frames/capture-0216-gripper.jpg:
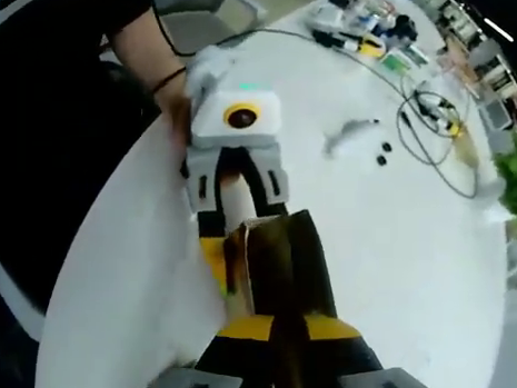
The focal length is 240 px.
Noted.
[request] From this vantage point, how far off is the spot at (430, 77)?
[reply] roughly 0.702 meters
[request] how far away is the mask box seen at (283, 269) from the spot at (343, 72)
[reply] roughly 0.516 meters
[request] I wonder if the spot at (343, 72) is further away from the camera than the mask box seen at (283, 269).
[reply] yes
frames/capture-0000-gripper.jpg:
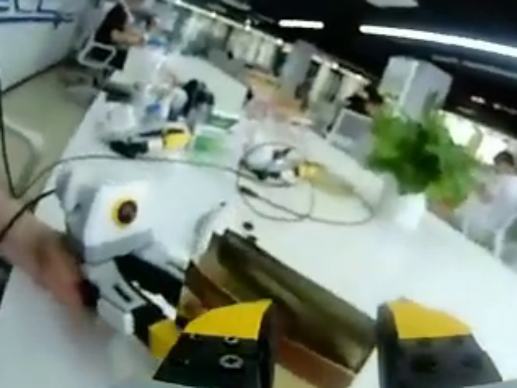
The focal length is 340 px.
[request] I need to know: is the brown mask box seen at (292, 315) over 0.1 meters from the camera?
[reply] yes
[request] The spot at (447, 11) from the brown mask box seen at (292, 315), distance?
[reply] roughly 4.526 meters
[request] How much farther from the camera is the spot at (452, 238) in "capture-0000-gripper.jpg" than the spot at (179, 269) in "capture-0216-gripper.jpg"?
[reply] 0.766 meters
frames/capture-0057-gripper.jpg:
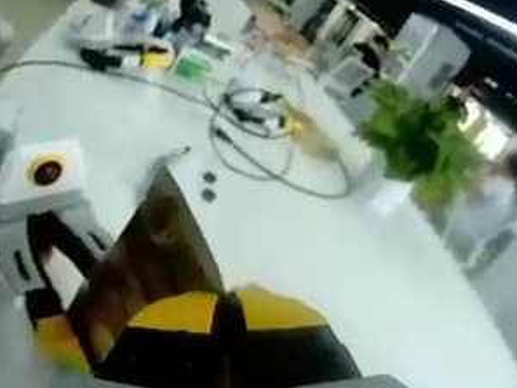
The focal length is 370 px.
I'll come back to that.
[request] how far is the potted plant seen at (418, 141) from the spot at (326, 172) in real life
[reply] roughly 0.246 meters
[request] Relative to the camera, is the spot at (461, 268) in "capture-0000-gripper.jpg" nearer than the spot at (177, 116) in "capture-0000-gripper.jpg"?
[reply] yes
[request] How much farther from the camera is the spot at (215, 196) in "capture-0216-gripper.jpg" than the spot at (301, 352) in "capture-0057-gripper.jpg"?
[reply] 0.111 meters
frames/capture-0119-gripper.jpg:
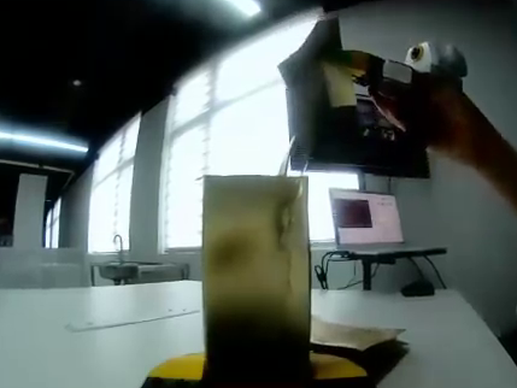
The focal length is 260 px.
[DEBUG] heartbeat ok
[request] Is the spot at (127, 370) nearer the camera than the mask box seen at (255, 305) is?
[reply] no
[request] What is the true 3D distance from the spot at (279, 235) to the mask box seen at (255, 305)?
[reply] roughly 0.025 meters
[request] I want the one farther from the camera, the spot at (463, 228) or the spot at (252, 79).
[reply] the spot at (252, 79)
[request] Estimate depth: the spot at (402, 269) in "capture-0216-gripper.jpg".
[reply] roughly 0.336 meters
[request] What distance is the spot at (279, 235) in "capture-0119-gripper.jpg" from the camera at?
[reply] roughly 0.087 meters
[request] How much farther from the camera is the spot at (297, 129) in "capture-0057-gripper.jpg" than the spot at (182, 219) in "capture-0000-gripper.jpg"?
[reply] 0.374 meters
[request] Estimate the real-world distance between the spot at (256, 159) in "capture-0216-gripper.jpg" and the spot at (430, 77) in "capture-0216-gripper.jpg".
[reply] roughly 0.974 meters
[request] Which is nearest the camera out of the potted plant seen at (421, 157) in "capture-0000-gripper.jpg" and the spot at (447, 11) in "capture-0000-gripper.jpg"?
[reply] the potted plant seen at (421, 157) in "capture-0000-gripper.jpg"
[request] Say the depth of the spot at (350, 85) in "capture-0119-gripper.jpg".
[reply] roughly 0.259 meters
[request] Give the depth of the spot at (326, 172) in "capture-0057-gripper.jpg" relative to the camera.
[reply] roughly 0.918 meters
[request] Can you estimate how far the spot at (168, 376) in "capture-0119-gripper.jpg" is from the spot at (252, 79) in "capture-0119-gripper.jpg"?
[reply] roughly 2.429 meters
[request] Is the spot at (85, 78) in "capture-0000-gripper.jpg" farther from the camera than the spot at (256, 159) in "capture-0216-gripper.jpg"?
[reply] yes
